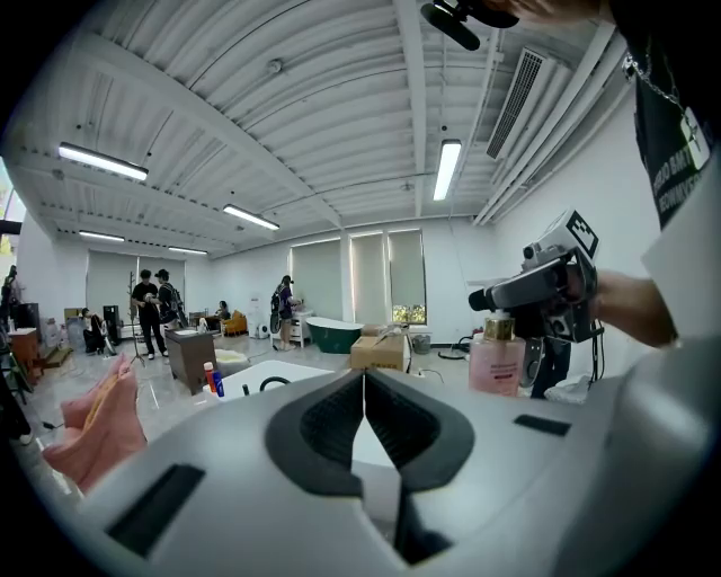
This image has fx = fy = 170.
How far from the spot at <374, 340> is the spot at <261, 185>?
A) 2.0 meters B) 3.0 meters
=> B)
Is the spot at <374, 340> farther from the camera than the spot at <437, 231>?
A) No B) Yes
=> A)
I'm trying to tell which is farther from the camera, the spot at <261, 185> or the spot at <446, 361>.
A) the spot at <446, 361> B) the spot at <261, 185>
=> A)
